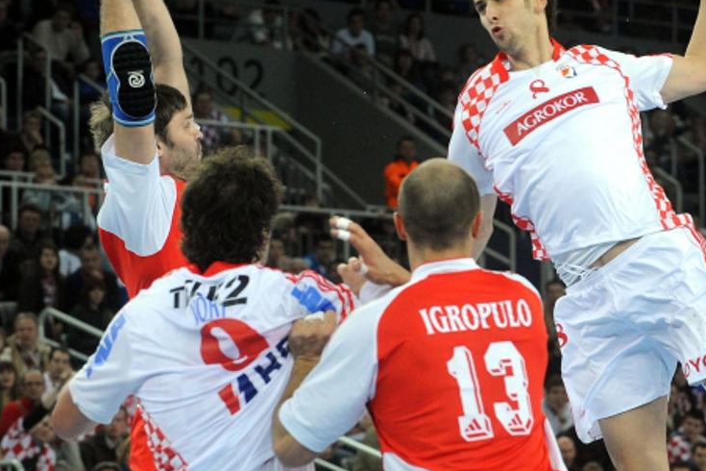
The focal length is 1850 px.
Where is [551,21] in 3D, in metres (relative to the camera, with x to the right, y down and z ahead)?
(0.79, -0.85, 7.37)

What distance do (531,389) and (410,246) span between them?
21.8 inches

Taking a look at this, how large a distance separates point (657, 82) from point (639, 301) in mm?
935

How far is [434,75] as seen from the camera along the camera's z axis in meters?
23.4

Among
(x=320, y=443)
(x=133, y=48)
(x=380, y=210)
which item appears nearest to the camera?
(x=320, y=443)

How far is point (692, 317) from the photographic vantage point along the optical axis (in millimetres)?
6837

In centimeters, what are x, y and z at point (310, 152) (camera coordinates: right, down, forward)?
(-52, -102, 2287)

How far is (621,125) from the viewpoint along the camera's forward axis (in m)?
7.06

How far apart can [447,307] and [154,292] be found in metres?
0.91

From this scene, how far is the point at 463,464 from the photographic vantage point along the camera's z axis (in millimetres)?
5258

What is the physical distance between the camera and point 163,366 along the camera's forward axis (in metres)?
5.50

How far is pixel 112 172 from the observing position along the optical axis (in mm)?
6363

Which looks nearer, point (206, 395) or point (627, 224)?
point (206, 395)

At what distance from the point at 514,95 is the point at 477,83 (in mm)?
223

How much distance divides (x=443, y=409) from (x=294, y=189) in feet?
50.5

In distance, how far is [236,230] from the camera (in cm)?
555

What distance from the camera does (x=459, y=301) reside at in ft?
17.4

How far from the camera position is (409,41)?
77.7 ft

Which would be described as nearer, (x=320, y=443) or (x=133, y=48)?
(x=320, y=443)

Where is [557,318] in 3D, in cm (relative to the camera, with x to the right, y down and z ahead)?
(80, 33, 721)

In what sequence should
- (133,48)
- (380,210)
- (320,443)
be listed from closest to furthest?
(320,443) < (133,48) < (380,210)

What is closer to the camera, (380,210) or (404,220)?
(404,220)

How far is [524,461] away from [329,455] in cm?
1031
